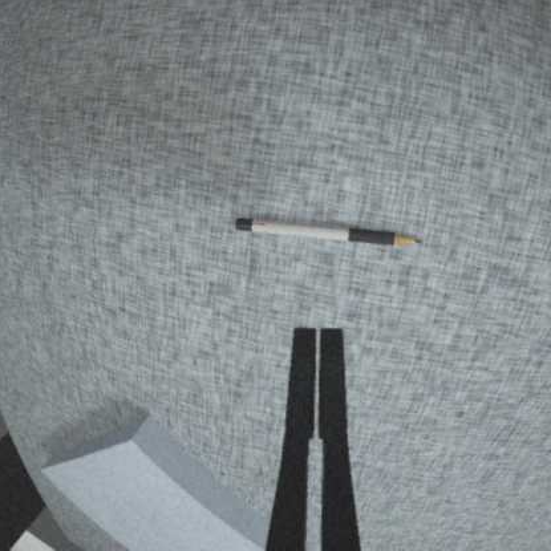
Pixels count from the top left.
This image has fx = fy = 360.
Q: Based on the wrist camera, what up or down move of the end effector aligns it with the box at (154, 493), in millimetres?
A: 223 mm down
Q: How far in front of the tool tip does the pen sit along the tool axis, ignoring sideways offset, in millimetres?
A: 76 mm
Q: how far r the fingers from the spot at (401, 436)
(Unit: millimetres)
A: 162 mm
Q: How far forward until the jaws are level with the spot at (88, 332), in millimetres?
A: 73 mm
